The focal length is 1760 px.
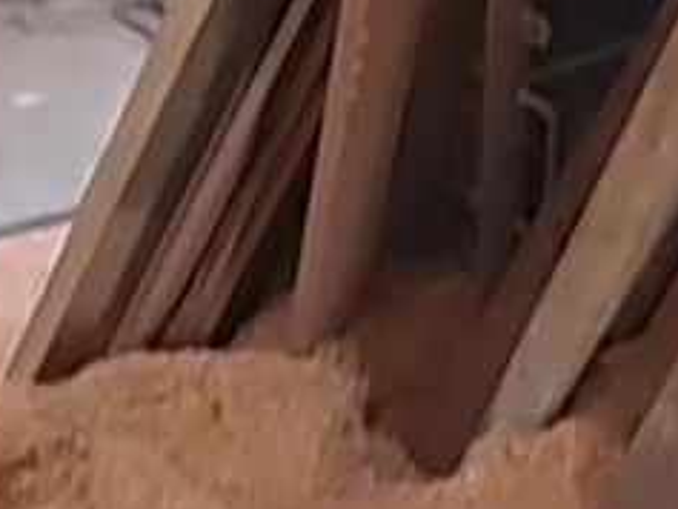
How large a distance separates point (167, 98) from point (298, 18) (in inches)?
9.11

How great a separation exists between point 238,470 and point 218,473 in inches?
0.92

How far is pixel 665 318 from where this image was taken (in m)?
1.60

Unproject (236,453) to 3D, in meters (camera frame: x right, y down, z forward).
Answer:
(-0.109, 0.211, 1.871)

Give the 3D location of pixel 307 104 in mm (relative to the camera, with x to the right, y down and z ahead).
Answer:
(-35, -167, 1969)

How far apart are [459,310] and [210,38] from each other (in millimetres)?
424

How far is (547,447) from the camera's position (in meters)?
1.65

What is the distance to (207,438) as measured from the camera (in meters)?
1.92

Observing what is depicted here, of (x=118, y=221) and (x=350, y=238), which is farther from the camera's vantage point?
(x=118, y=221)

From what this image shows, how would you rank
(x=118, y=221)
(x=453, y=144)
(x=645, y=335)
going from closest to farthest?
(x=645, y=335)
(x=453, y=144)
(x=118, y=221)

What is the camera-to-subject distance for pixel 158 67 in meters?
2.10

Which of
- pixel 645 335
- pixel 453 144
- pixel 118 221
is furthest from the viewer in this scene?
pixel 118 221

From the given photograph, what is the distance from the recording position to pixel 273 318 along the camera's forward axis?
2201 mm

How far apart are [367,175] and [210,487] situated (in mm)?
367

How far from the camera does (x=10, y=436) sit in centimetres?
199.0

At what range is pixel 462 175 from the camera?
1.87 metres

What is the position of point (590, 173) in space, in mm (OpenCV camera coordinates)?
(241, -78, 1676)

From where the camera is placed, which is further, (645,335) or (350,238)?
(350,238)

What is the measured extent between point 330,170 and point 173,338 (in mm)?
435

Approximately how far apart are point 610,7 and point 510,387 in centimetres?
39.9

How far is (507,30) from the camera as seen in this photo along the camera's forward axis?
1.79 meters

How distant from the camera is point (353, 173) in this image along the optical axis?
6.142 feet
